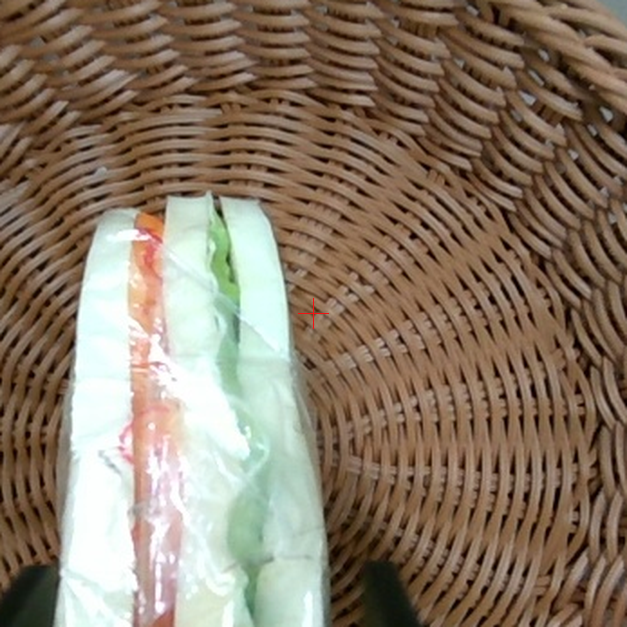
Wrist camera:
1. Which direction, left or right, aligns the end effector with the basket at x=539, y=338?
right
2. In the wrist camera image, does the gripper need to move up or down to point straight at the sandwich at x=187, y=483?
up
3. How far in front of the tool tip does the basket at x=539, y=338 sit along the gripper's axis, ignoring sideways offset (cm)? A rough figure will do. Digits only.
5
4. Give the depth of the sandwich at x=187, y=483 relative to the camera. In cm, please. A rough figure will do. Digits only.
13
